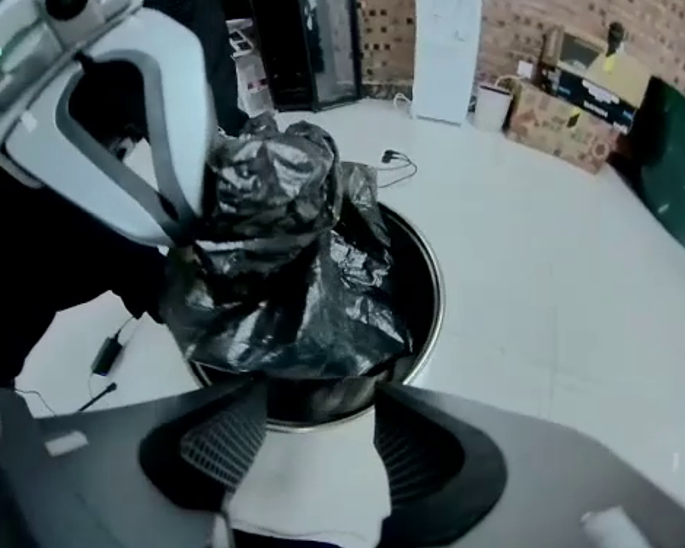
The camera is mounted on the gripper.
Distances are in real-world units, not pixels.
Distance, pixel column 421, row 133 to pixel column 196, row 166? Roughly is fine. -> 126cm
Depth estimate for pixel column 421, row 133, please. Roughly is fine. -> 101cm
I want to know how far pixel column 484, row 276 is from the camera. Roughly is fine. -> 53cm
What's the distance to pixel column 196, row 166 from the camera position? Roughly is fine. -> 7cm
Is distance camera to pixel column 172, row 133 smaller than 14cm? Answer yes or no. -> yes
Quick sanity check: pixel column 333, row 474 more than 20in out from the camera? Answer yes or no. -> no
